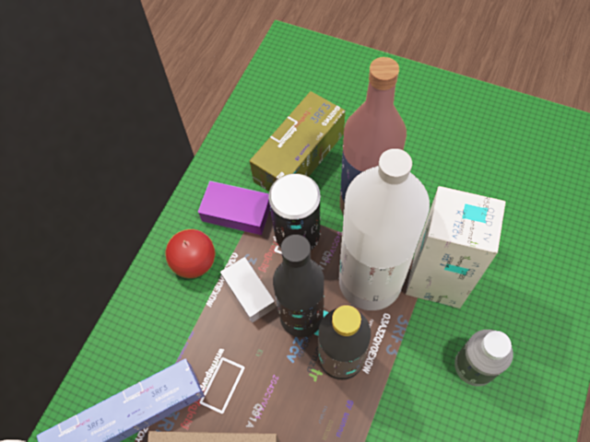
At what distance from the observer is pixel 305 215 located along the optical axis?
29.78 inches

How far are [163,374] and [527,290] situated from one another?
501mm

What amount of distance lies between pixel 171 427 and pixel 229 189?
33.7cm

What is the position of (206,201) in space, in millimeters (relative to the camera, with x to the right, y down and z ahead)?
(-128, -29, 872)

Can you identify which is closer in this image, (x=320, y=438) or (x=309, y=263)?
(x=309, y=263)

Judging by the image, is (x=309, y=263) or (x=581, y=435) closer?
(x=309, y=263)

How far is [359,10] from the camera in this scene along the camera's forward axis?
2116 mm

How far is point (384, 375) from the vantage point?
2.564 feet

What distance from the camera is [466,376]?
0.76 metres

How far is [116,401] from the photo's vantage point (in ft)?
2.43

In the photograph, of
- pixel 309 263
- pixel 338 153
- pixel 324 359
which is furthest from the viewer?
pixel 338 153

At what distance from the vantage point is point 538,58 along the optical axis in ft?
6.53

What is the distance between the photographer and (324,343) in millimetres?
679

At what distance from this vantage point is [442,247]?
671mm

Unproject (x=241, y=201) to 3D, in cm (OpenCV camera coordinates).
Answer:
(-7.8, -2.9, 87.0)

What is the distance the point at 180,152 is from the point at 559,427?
3.821ft

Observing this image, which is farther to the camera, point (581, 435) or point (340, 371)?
point (581, 435)

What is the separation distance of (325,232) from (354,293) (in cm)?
12.5

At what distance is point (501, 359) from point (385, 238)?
221 millimetres

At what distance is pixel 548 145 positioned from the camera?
93.1 centimetres

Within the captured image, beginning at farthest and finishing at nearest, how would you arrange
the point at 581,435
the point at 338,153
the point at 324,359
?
the point at 581,435, the point at 338,153, the point at 324,359

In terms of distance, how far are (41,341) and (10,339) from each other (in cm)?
11.4

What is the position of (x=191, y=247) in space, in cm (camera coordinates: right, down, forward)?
(-14.0, 3.5, 80.8)
